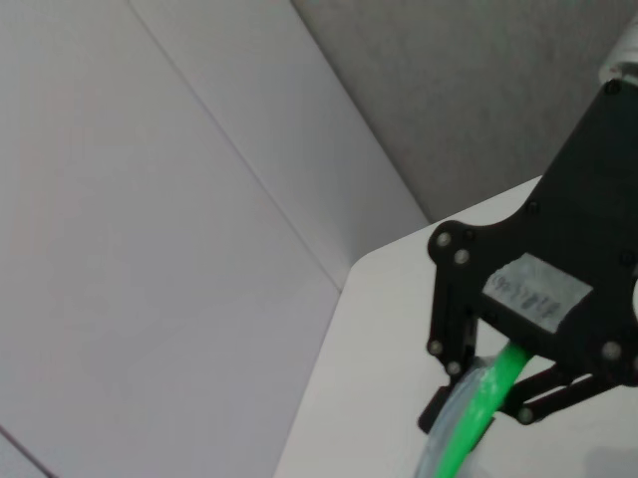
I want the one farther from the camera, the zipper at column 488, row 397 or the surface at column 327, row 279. surface at column 327, row 279
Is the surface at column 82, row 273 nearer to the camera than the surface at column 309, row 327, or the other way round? surface at column 82, row 273
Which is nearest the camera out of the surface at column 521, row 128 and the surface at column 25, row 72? surface at column 25, row 72
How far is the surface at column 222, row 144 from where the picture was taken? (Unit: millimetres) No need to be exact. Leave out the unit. 631
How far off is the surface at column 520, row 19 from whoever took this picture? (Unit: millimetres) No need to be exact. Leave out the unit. 814
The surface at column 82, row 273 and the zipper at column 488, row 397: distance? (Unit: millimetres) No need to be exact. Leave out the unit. 338
